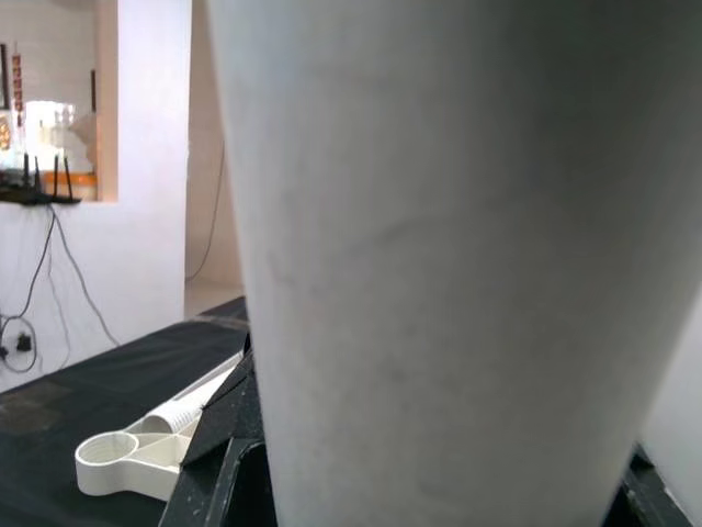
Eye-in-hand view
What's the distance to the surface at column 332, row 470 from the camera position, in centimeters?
approximately 6 centimeters
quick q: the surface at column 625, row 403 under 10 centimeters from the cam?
yep
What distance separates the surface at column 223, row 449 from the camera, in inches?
approximately 3 inches
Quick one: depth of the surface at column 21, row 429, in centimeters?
approximately 51 centimeters
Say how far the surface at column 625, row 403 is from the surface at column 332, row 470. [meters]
approximately 0.04 meters
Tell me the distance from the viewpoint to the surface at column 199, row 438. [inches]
approximately 3 inches
